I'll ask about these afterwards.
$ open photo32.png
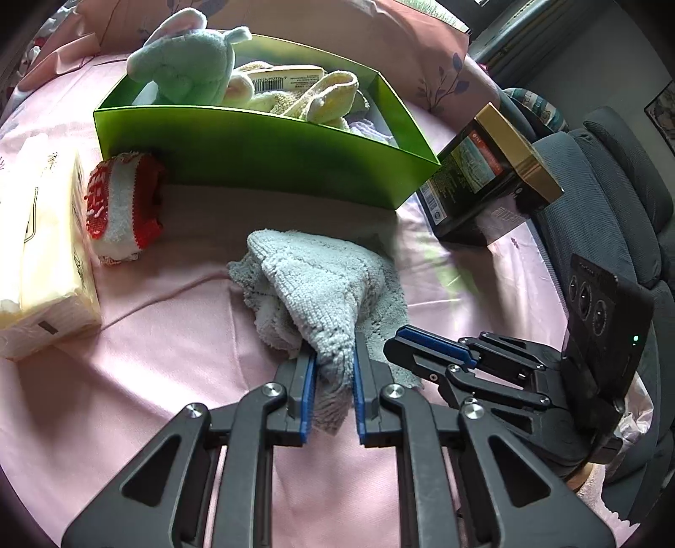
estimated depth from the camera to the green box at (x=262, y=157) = 16.1 centimetres
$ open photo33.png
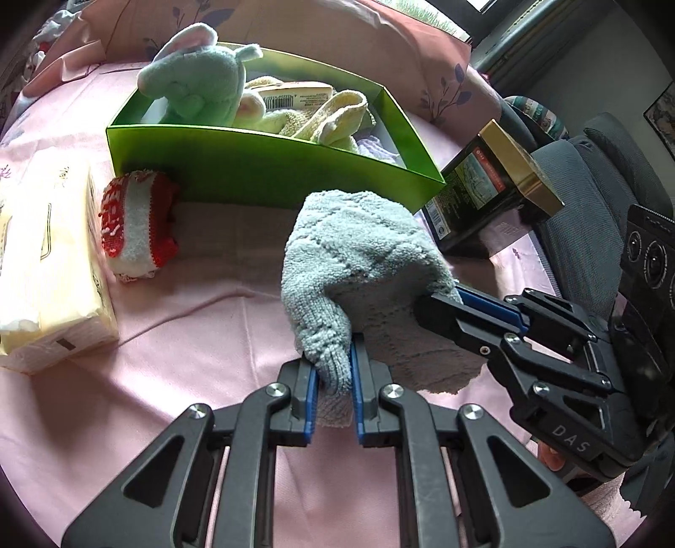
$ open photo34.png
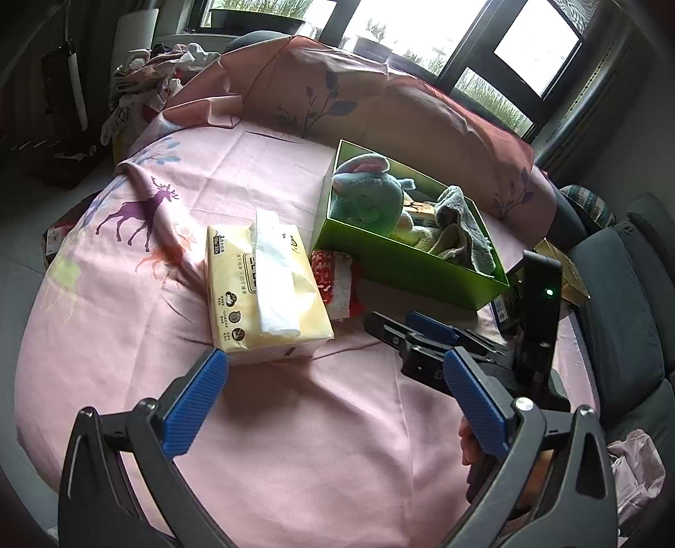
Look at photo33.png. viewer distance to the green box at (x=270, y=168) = 16.3 centimetres
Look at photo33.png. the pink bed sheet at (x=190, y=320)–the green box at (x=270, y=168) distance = 11.3 centimetres
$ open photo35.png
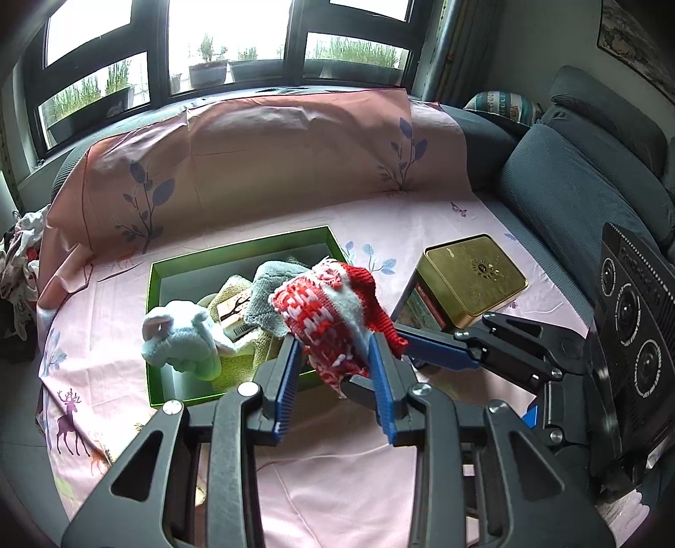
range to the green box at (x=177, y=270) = 32.4 centimetres
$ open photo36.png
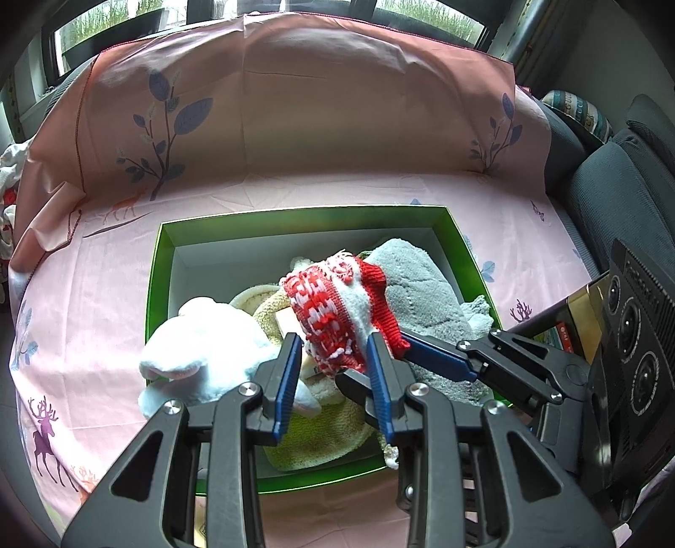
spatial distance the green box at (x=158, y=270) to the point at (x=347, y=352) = 15.5 centimetres
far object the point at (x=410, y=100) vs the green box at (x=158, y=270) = The point at (x=410, y=100)
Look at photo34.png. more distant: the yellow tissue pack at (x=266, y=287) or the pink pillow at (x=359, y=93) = The pink pillow
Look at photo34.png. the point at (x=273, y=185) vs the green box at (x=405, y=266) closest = The green box at (x=405, y=266)
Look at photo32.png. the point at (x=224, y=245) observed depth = 16.1 centimetres
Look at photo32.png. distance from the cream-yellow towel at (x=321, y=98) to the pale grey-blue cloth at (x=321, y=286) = 11.6 centimetres
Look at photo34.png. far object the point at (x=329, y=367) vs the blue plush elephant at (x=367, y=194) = The blue plush elephant at (x=367, y=194)
